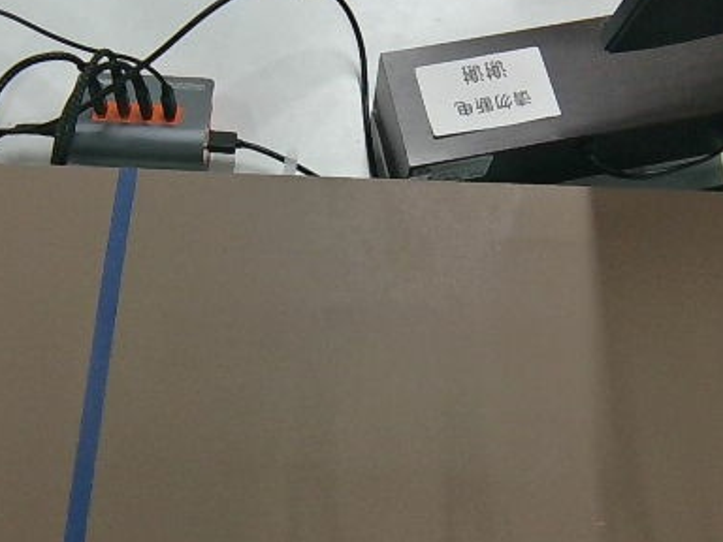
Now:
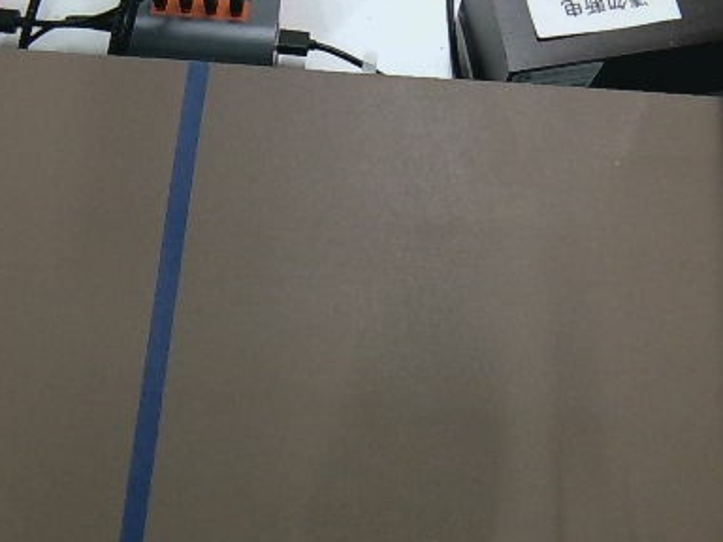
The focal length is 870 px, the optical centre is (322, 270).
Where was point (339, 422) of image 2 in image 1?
[253, 488]
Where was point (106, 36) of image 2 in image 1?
[50, 142]
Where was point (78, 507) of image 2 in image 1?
out of view
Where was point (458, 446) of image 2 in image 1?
[359, 506]
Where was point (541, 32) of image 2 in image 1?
[436, 131]
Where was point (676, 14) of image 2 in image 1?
[557, 111]
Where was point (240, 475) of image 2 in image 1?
[164, 539]
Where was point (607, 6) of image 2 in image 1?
[495, 106]
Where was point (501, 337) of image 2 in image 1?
[397, 406]
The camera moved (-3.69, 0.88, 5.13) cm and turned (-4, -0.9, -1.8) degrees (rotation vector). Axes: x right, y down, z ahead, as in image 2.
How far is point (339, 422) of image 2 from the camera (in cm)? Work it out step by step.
Same point in image 1: (253, 488)
Lens distortion: small
Corrected for the turn = (253, 488) rotated by (4, 0.9, 1.8) degrees = (262, 422)
Parallax in x = 262 - 339 = -77 px
Pixels from centre = 262 - 322 = -60 px
Depth = (focal length * move right - pixels from centre * move ahead) / parallax = (870 * (-3.69) - (-60) * 5.13) / (-77) = (-3210.3 - (-307.8)) / (-77) = -2902.5 / (-77) = 37.7 cm
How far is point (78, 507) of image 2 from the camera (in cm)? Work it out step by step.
Same point in image 1: out of view, so can't triangulate
Depth by eye: about 36.6 cm
